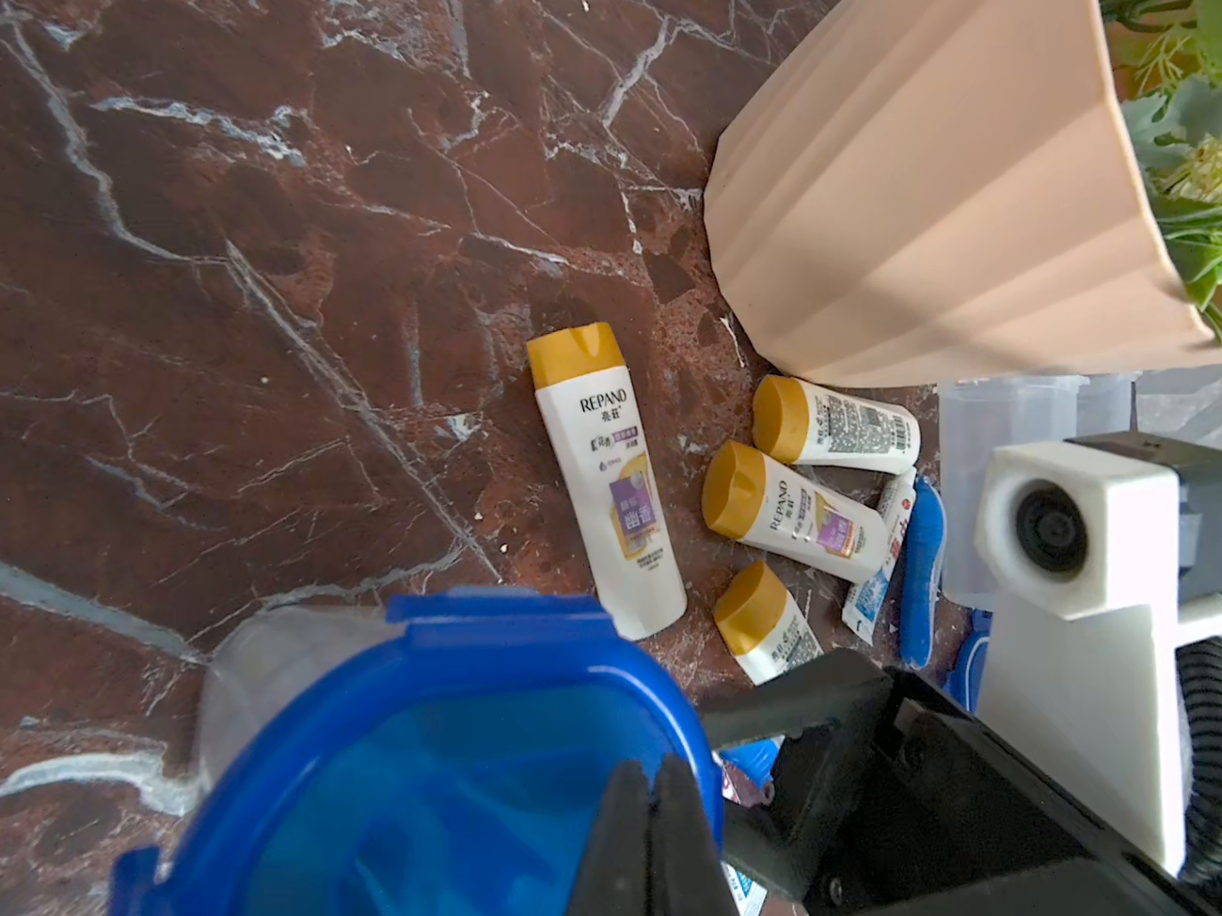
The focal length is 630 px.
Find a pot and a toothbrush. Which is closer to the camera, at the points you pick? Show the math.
Pot: pixel (944, 196), depth ≈ 21.3 cm
Toothbrush: pixel (921, 566), depth ≈ 39.5 cm
Depths: 21.3 < 39.5
Closer: pot
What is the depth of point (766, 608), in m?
0.295
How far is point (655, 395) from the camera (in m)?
0.300
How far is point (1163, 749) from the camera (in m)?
0.134
